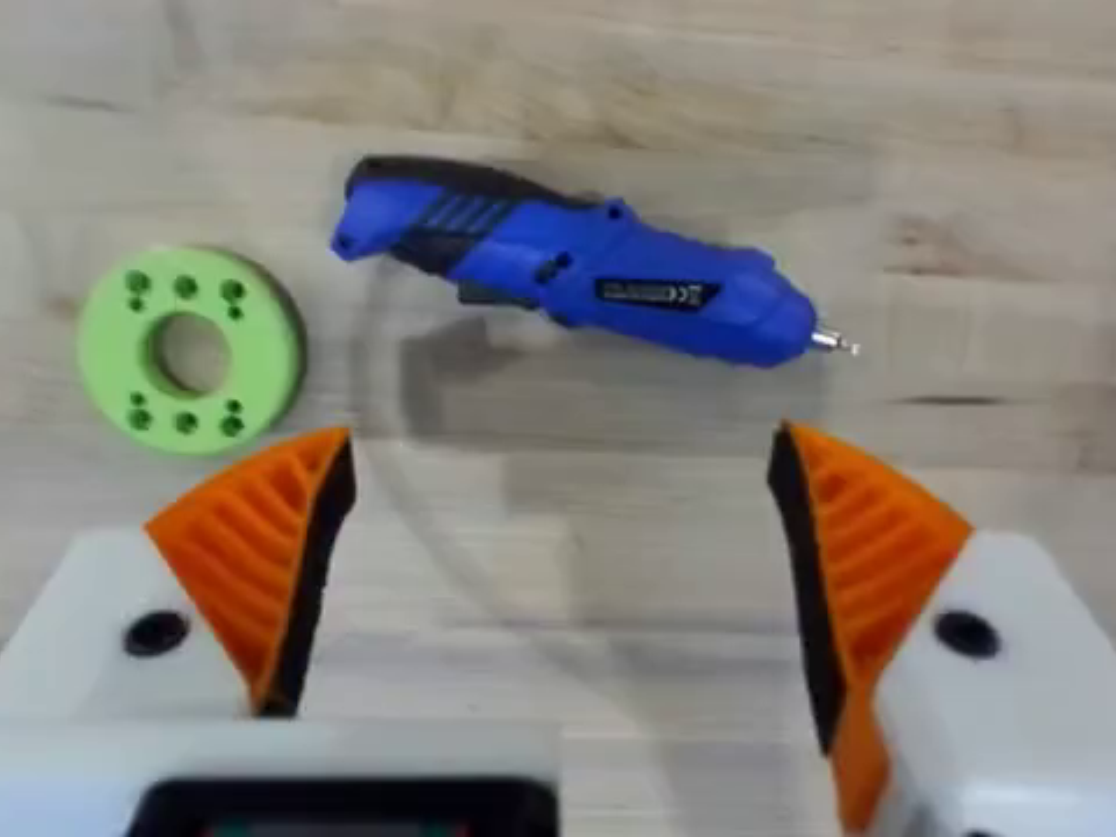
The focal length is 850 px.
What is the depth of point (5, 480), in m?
0.384
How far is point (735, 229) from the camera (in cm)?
38.2
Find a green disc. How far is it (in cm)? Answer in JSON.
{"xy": [182, 280], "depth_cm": 35.7}
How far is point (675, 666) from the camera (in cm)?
41.7
